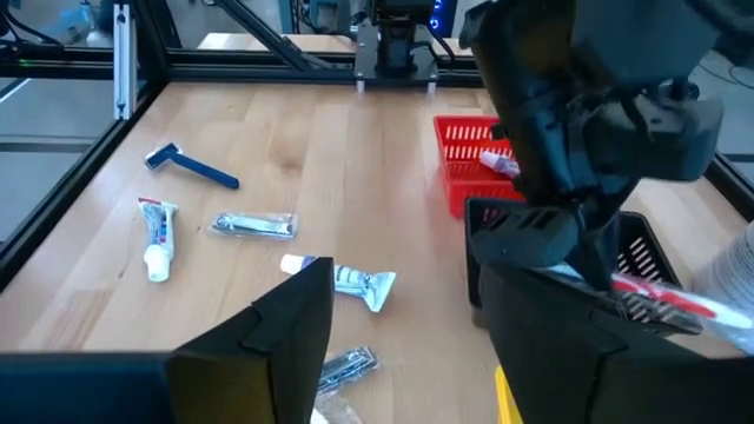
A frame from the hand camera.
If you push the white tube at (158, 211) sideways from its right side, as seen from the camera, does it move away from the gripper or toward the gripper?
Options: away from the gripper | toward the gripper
away from the gripper

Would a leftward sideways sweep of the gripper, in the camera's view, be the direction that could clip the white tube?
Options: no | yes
yes

